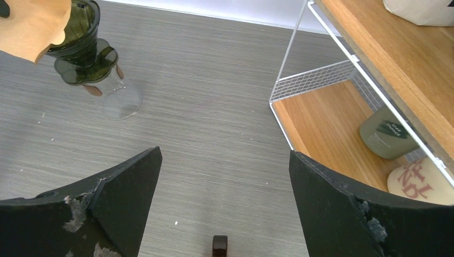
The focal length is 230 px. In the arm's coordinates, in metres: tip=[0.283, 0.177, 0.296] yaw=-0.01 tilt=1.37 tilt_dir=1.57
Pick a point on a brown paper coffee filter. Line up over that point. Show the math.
Brown paper coffee filter: pixel (32, 29)
Going straight down, the gripper lands at: (231, 216)
Offset right in the picture: about -0.223 m
Offset up in the picture: about 0.166 m
Picture right, in the arm's axes = (cos(yaw), sin(yaw)) = (cos(-0.01), sin(-0.01)) = (1.000, -0.010)
Picture up, in the arm's axes = (-sin(yaw), cos(yaw)) = (0.010, 1.000)
Move = offset right * picture right + offset up * picture up = -0.223 * (1.000, -0.010) + 0.166 * (0.010, 1.000) = (-0.221, 0.168) m
Goal = tip + move = (0.283, 0.177) + (-0.221, 0.168) = (0.062, 0.345) m
Length of the move = sqrt((-0.221)^2 + 0.168^2) = 0.278 m
Already lined up (within 0.02 m)? 0.278 >= 0.02, so no
